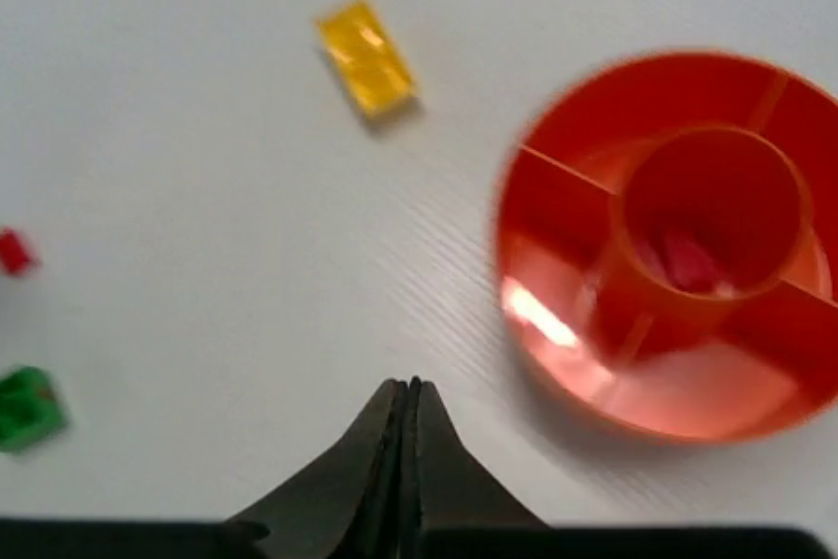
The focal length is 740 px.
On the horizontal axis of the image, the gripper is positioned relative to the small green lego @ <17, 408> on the right.
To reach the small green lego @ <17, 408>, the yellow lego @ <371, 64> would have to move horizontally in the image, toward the left.
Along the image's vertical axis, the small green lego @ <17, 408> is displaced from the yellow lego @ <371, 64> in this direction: down.
